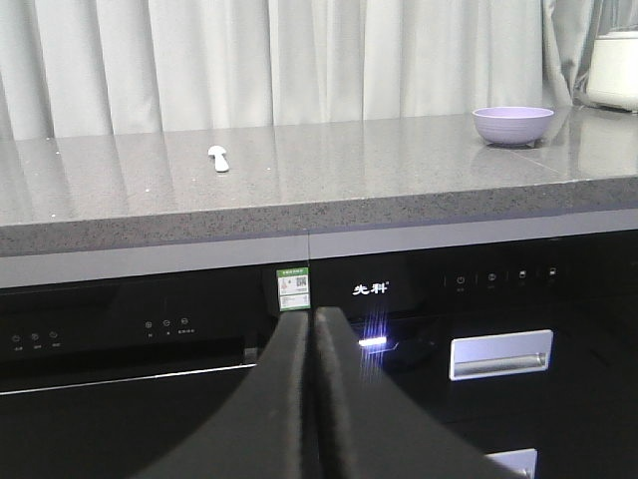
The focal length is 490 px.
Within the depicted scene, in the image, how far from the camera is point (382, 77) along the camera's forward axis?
47.94 inches

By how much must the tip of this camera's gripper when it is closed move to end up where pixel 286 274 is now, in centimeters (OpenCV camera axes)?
(-3.1, 4.9, 57.0)

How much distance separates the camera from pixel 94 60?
1.15m

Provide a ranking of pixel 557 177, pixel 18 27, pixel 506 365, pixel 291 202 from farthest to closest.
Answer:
pixel 18 27 > pixel 506 365 > pixel 557 177 > pixel 291 202

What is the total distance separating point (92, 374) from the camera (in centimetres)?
69.2

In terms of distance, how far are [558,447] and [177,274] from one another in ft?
2.33

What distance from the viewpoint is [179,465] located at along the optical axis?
0.06 m

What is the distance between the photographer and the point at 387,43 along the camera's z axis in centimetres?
119.0

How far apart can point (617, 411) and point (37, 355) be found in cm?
91.9

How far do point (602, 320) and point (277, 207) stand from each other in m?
0.54

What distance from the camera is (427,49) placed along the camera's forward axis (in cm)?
123.0

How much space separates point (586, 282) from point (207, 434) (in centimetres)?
81.0

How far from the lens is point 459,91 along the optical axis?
1.26 m

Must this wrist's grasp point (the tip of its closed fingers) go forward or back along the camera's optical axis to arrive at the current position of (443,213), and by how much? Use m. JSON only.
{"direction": "forward", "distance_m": 0.547}

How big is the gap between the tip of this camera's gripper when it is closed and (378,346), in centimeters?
65.6

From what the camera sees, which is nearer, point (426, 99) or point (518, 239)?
point (518, 239)

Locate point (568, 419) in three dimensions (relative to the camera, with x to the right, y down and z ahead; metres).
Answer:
(0.436, 0.338, 0.837)

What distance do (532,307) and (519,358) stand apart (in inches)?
3.55

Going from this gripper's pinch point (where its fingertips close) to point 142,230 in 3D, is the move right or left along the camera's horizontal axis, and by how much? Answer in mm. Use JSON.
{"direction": "left", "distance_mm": 214}

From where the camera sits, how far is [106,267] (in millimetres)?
651

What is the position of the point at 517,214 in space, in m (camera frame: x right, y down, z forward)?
(0.289, -0.006, 0.687)

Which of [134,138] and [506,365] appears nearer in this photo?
[506,365]

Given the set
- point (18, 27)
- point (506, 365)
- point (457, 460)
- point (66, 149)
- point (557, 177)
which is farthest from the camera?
point (18, 27)

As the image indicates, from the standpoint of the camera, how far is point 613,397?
832 millimetres

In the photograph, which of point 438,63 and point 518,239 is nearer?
point 518,239

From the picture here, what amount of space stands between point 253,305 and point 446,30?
87.9 cm

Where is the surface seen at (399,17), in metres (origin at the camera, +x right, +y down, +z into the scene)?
(0.213, -0.474, 1.173)
